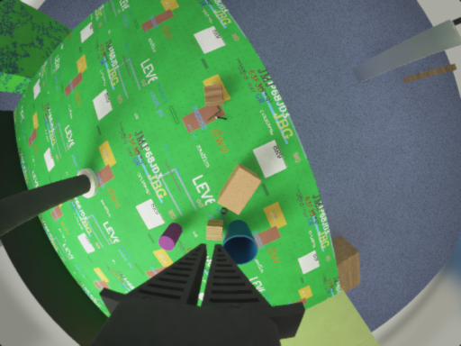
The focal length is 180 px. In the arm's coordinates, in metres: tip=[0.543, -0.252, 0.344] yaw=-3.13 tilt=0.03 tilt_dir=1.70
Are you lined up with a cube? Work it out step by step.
Cube: pixel (214, 230)
Spot straight below the gripper: (225, 175)
Error right in the picture: about -0.027 m
Error up in the picture: about -0.127 m
Picture right, in the arm's axes = (cos(yaw), sin(yaw)) = (cos(-3.13), sin(-3.13)) = (-1.000, -0.012)
Picture up, in the arm's axes = (-sin(yaw), cos(yaw)) = (0.012, -1.000)
Move = error right * picture right + error up * picture up = -0.027 * (-1.000, -0.012) + (-0.127) * (0.012, -1.000) = (0.025, 0.127) m
Target = tip + move = (0.543, -0.252) + (0.025, 0.127) = (0.568, -0.125) m
Length of the move = sqrt(0.025^2 + 0.127^2) = 0.129 m
Lined up (within 0.02 m)? 0.129 >= 0.02, so no
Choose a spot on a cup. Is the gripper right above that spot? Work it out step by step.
Cup: pixel (239, 244)
Spot straight below the gripper: (225, 175)
Error right in the picture: about 0.033 m
Error up in the picture: about -0.172 m
Picture right, in the arm's axes = (cos(yaw), sin(yaw)) = (cos(-3.13), sin(-3.13)) = (-1.000, -0.012)
Picture up, in the arm's axes = (-sin(yaw), cos(yaw)) = (0.012, -1.000)
Move = error right * picture right + error up * picture up = 0.033 * (-1.000, -0.012) + (-0.172) * (0.012, -1.000) = (-0.035, 0.172) m
Target = tip + move = (0.543, -0.252) + (-0.035, 0.172) = (0.508, -0.080) m
Length of the move = sqrt((-0.035)^2 + 0.172^2) = 0.176 m
Lined up (within 0.02 m)? 0.176 >= 0.02, so no
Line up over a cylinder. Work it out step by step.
Cylinder: pixel (170, 236)
Spot straight below the gripper: (225, 175)
Error right in the picture: about -0.130 m
Error up in the picture: about -0.132 m
Picture right, in the arm's axes = (cos(yaw), sin(yaw)) = (cos(-3.13), sin(-3.13)) = (-1.000, -0.012)
Picture up, in the arm's axes = (-sin(yaw), cos(yaw)) = (0.012, -1.000)
Move = error right * picture right + error up * picture up = -0.130 * (-1.000, -0.012) + (-0.132) * (0.012, -1.000) = (0.128, 0.134) m
Target = tip + move = (0.543, -0.252) + (0.128, 0.134) = (0.671, -0.118) m
Length of the move = sqrt(0.128^2 + 0.134^2) = 0.185 m
Already lined up (within 0.02 m)? 0.185 >= 0.02, so no
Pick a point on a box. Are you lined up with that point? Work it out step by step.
Box: pixel (239, 188)
Spot straight below the gripper: (225, 175)
Error right in the picture: about 0.029 m
Error up in the picture: about -0.012 m
Picture right, in the arm's axes = (cos(yaw), sin(yaw)) = (cos(-3.13), sin(-3.13)) = (-1.000, -0.012)
Picture up, in the arm's axes = (-sin(yaw), cos(yaw)) = (0.012, -1.000)
Move = error right * picture right + error up * picture up = 0.029 * (-1.000, -0.012) + (-0.012) * (0.012, -1.000) = (-0.029, 0.012) m
Target = tip + move = (0.543, -0.252) + (-0.029, 0.012) = (0.514, -0.240) m
Length of the move = sqrt((-0.029)^2 + 0.012^2) = 0.031 m
Lined up (within 0.02 m)? 0.031 >= 0.02, so no
